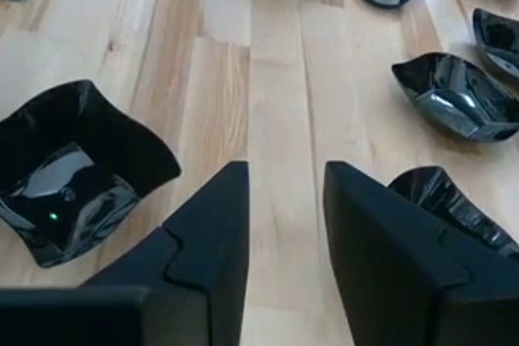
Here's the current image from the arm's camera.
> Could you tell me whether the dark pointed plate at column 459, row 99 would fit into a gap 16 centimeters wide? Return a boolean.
True
